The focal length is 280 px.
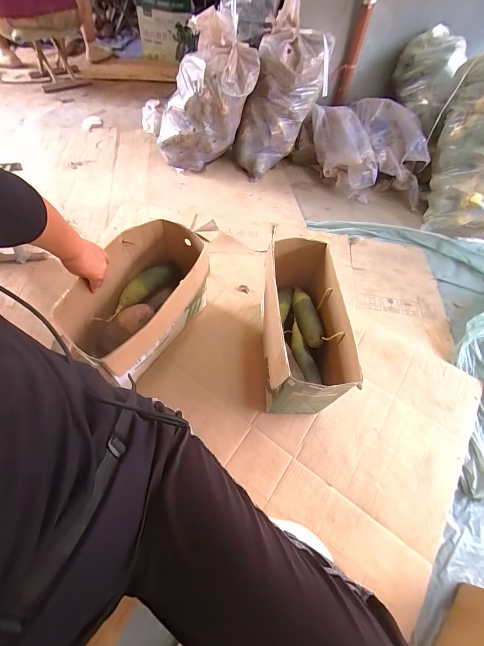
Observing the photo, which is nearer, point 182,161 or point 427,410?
point 427,410

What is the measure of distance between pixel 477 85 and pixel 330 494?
57.76 inches

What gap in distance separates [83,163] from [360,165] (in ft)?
4.17

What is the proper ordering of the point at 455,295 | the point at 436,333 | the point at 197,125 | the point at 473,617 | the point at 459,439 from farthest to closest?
1. the point at 197,125
2. the point at 455,295
3. the point at 436,333
4. the point at 459,439
5. the point at 473,617

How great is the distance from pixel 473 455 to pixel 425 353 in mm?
284

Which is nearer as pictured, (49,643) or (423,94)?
(49,643)

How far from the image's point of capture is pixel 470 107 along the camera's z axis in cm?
103.8

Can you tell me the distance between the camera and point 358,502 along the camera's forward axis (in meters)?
0.64

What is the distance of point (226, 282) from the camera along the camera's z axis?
942 mm

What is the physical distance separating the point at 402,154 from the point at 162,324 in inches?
49.76

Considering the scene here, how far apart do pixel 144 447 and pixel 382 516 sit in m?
0.60

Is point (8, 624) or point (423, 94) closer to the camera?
point (8, 624)

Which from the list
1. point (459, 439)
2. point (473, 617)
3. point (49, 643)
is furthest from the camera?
point (459, 439)

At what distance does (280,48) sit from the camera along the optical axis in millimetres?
1048

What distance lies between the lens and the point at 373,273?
1034 mm

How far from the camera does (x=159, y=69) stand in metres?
2.10

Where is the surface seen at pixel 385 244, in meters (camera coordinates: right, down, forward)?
(0.582, -0.317, 1.121)

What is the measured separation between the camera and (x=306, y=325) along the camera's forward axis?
69.7cm

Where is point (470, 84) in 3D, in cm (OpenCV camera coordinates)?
(84.3, -87.8, 102.2)

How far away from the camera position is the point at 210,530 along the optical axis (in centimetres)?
29.9

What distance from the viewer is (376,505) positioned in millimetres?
641

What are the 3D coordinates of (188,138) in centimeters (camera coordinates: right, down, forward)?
(-22.7, -78.4, 117.8)

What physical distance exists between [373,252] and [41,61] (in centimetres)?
233.5
